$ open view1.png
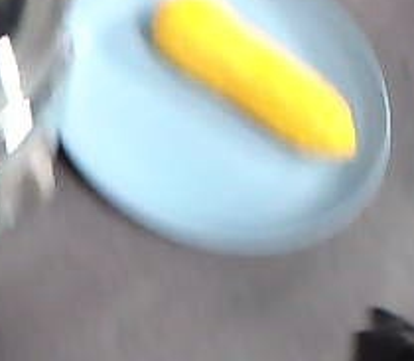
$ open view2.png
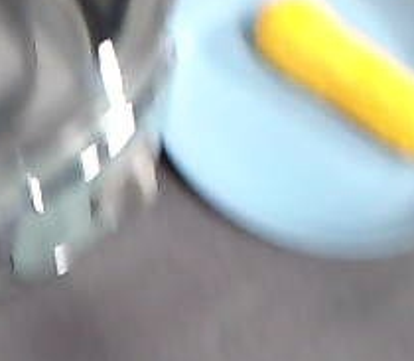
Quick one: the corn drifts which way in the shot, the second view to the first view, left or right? Left
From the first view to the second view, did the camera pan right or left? Left
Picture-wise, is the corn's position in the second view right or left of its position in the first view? Right
